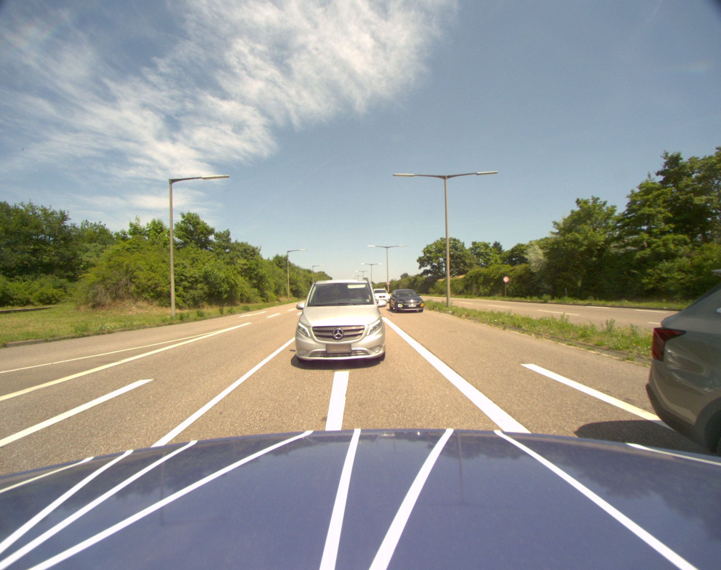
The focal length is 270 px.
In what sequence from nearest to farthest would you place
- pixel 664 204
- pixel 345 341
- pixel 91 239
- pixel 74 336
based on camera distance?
1. pixel 345 341
2. pixel 74 336
3. pixel 664 204
4. pixel 91 239

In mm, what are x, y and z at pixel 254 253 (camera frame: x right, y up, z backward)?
(-15663, 4643, -40306)

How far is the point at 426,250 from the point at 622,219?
137 feet

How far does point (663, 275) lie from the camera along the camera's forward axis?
712 inches

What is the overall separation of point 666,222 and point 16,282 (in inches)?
2617

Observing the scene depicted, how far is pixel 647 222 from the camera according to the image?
67.8 feet

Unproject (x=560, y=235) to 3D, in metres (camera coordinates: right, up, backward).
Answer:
(18.17, 4.48, -25.17)

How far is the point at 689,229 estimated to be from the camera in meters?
19.9

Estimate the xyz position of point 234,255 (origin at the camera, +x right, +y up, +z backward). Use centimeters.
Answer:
(-1417, 320, -3058)

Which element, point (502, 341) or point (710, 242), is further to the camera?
point (710, 242)

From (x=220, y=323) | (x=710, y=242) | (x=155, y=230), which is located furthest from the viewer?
(x=155, y=230)

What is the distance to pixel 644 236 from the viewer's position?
63.3ft

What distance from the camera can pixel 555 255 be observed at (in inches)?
962

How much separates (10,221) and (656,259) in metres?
65.5

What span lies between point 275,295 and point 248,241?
9.52 metres

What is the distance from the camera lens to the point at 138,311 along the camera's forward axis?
65.6 ft

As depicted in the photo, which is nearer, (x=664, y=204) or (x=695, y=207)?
(x=695, y=207)

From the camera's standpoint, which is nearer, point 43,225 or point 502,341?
point 502,341

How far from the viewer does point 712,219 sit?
59.0 feet

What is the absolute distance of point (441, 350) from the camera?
24.2 feet

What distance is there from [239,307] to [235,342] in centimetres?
2041

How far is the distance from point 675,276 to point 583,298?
565 cm

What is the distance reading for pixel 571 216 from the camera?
23.8 metres
